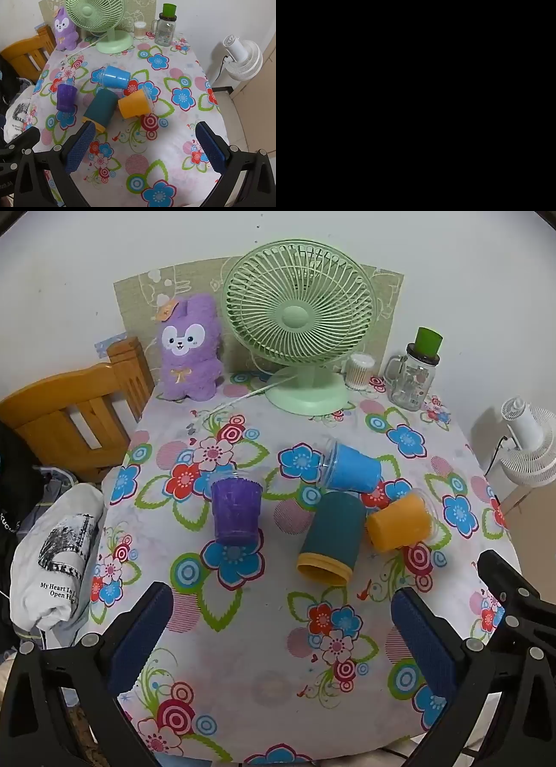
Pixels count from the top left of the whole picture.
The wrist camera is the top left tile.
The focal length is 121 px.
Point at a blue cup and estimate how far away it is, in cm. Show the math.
Position in the image: (115, 77)
Endpoints: (102, 74), (128, 83)
Size in pixels = sqrt((128 - 102)**2 + (83 - 74)**2) = 28 px
Actual size ~ 8.0 cm
Distance from the camera = focal length * actual size / size in pixels = 121 * 8.0 / 28 = 34.6 cm
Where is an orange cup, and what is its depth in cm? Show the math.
Position in the image: (135, 103)
Endpoints: (131, 93), (140, 116)
Size in pixels = sqrt((140 - 131)**2 + (116 - 93)**2) = 25 px
Actual size ~ 6.2 cm
Distance from the camera = focal length * actual size / size in pixels = 121 * 6.2 / 25 = 30.0 cm
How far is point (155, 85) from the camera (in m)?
0.390
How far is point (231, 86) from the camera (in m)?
1.226
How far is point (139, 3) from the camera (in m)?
0.460
